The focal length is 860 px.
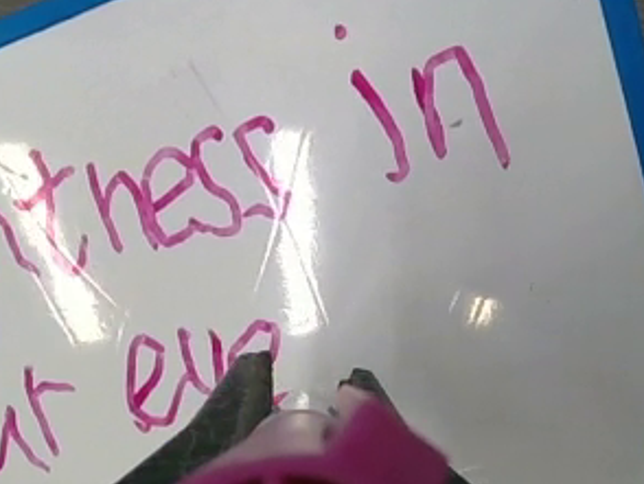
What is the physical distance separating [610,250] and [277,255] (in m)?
0.071

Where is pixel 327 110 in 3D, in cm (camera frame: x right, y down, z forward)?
(0.1, -2.7, 18.0)

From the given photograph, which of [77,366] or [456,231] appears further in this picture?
[77,366]

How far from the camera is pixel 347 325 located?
0.633 ft

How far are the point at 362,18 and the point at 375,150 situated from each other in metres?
0.026

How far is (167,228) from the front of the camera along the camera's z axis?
0.199 meters

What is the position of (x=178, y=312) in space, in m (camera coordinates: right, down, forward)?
(-0.034, 0.017, 0.205)

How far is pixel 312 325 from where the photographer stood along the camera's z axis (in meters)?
0.195

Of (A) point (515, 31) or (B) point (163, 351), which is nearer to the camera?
(A) point (515, 31)

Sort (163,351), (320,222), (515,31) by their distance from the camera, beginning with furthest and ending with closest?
(163,351) > (320,222) > (515,31)

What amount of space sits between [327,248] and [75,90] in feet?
0.221

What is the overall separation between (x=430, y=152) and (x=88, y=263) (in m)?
0.088

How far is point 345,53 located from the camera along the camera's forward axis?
0.176 metres

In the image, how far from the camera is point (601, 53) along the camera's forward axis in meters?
0.162

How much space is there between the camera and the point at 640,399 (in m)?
0.178

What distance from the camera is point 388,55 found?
0.569ft

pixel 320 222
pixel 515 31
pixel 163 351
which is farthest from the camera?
pixel 163 351

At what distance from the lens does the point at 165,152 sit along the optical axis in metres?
0.194

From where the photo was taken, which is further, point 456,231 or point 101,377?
point 101,377

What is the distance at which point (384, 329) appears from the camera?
0.191 meters

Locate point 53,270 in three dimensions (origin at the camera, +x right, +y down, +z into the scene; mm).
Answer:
(-66, 7, 212)

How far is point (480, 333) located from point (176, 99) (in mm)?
84

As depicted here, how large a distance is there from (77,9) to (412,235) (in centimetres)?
8.8
